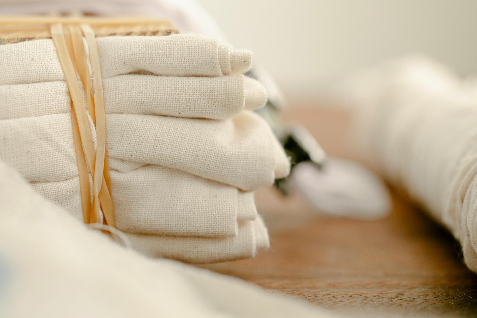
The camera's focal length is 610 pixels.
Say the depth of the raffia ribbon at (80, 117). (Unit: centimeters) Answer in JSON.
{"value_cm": 23.8}
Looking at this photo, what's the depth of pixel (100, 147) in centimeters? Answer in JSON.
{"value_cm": 24.0}
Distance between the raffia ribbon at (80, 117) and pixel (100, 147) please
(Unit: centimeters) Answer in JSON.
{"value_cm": 1.4}
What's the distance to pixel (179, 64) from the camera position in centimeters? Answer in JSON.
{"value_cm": 23.7}
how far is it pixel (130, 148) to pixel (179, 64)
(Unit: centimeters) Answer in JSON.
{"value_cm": 3.9}
